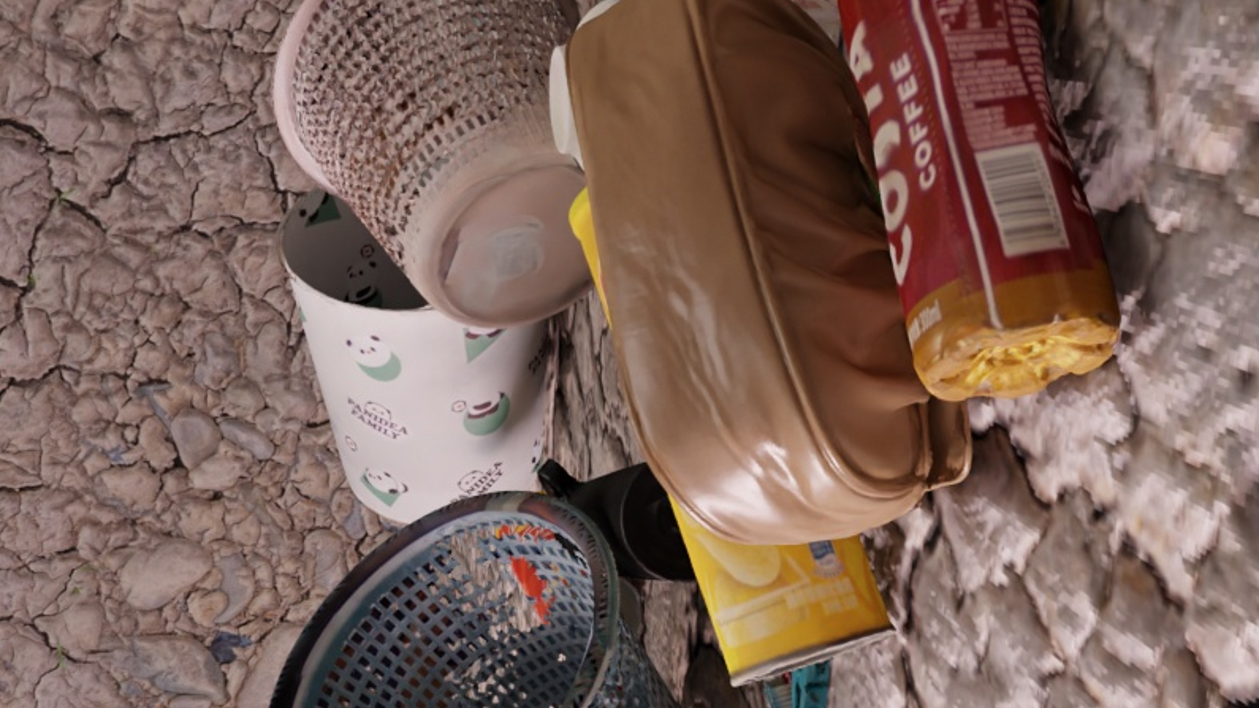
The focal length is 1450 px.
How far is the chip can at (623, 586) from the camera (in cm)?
109.2
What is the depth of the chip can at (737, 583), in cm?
59.7
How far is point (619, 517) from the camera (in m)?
0.830
